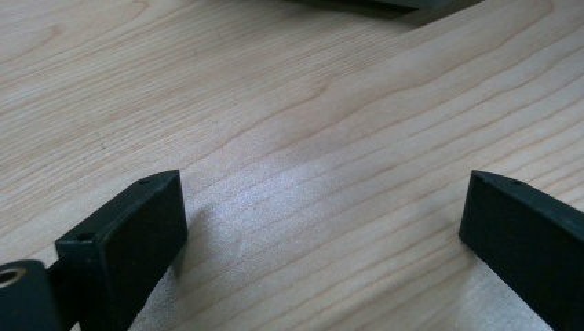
Which of these is closer to the viewer: the spot at column 77, row 126 or the spot at column 470, row 280? Tell me briefly.
The spot at column 470, row 280 is the nearer one.
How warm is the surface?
Can't tell from a photo.
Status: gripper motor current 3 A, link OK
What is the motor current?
3 A
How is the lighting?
The light is soft, with a pale, shiny reflection near the middle.
What distance is the table @ column 276, row 104 from the camera at? Tell me briefly.
That's 0.156 meters.
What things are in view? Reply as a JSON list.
["light wood-grain surface", "two black gripper fingers", "part of a dark object at the top edge"]
